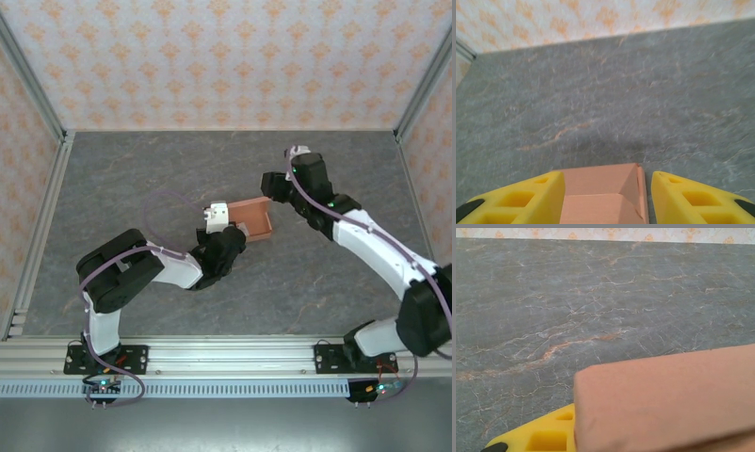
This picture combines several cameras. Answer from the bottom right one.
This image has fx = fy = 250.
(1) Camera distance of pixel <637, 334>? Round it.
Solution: 26 centimetres
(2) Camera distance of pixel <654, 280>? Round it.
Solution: 34 centimetres
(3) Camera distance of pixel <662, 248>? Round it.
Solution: 41 centimetres
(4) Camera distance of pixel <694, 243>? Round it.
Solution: 43 centimetres
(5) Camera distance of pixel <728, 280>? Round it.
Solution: 34 centimetres
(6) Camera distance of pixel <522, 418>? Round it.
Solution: 19 centimetres
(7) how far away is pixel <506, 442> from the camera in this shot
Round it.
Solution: 6 centimetres
